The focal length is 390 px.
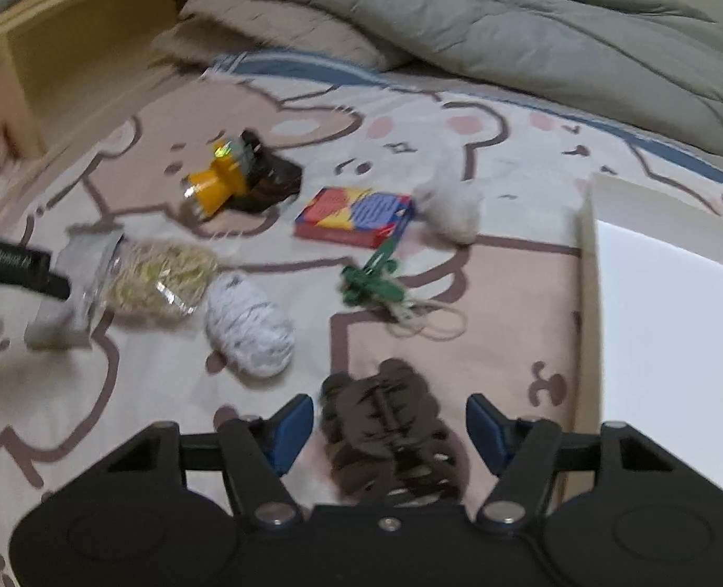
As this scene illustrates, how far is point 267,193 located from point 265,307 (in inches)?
5.96

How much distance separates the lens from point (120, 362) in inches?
10.02

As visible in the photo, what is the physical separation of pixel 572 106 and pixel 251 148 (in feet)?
1.776

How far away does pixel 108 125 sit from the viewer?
55.5cm

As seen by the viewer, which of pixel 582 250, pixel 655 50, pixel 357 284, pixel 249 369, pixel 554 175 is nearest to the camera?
pixel 249 369

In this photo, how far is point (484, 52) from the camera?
1.838 feet

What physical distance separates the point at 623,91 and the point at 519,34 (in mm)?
208

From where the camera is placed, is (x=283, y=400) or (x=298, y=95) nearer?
(x=283, y=400)

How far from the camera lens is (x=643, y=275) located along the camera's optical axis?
28.1cm

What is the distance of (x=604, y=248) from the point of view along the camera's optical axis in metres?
0.305

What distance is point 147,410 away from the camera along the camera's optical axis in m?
0.229

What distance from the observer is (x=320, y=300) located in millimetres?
282

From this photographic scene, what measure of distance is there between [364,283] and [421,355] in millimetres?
61

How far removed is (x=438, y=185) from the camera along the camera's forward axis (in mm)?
298

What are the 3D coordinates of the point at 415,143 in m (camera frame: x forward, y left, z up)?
(0.431, -0.061, 0.176)

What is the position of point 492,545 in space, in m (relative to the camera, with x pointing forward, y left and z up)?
(0.047, -0.019, -0.037)

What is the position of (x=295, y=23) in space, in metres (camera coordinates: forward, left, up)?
(0.565, 0.125, 0.475)

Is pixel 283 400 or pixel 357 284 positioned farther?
pixel 357 284

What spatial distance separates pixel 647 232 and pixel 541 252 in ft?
0.443

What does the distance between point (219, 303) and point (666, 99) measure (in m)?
0.749

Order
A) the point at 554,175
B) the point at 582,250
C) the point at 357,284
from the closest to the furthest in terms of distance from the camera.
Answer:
1. the point at 357,284
2. the point at 582,250
3. the point at 554,175

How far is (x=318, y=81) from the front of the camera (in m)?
0.557

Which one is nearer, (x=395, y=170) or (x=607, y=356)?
(x=607, y=356)
